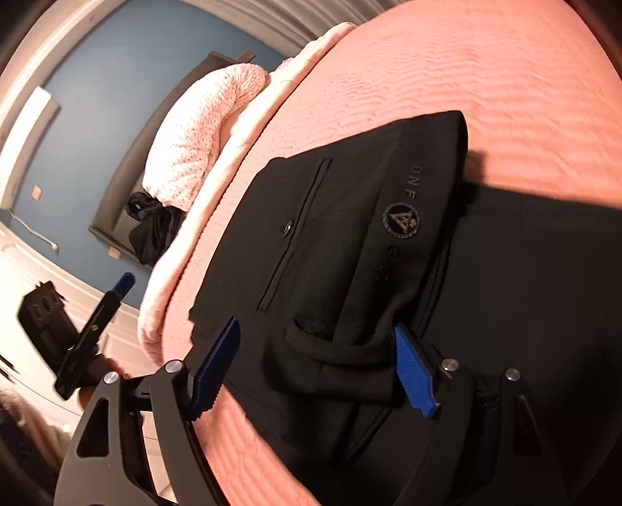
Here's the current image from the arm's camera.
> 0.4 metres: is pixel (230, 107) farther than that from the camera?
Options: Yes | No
Yes
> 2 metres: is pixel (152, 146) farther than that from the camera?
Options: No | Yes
No
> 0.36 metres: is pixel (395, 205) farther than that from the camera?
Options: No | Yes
No
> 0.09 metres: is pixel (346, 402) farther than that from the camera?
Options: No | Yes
Yes
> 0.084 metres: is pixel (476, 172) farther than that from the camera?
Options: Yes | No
Yes
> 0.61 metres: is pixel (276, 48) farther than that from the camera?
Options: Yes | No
Yes
